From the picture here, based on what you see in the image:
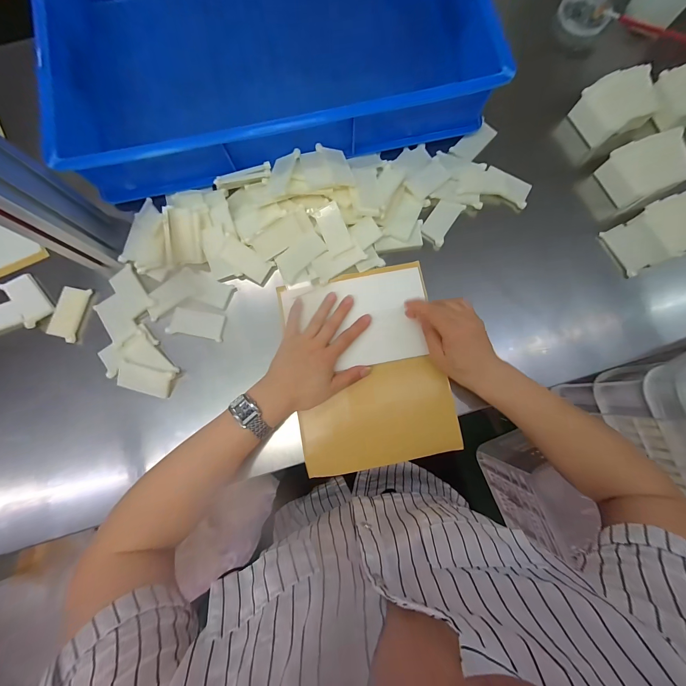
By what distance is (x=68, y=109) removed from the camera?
38.7 cm

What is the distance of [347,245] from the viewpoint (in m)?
0.412

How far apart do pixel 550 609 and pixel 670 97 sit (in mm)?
713

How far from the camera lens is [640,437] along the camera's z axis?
414mm

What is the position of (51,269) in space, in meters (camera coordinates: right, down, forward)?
(-0.422, -0.106, 0.429)

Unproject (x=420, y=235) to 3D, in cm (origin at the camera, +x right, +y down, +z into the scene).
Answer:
(11.3, -15.6, 43.1)

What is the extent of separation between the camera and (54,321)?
407 millimetres

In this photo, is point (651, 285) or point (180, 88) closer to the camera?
point (180, 88)

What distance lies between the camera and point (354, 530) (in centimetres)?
29.7

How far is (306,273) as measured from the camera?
42.1 cm

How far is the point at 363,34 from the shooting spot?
1.586ft

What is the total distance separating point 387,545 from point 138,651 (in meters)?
0.198

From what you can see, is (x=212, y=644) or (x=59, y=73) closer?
(x=212, y=644)

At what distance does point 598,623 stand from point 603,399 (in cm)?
37.3

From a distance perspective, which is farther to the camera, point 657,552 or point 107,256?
point 107,256

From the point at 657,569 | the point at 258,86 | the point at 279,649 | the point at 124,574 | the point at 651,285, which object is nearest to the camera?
the point at 279,649

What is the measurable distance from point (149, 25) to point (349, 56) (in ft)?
1.079

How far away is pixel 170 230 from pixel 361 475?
454mm

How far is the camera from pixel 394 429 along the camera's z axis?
0.399 meters

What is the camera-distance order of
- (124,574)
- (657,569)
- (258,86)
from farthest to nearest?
(258,86), (124,574), (657,569)

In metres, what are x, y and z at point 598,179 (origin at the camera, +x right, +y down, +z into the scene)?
(0.392, -0.250, 0.453)

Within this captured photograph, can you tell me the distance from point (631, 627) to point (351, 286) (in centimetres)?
38.1

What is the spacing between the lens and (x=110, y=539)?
283 mm
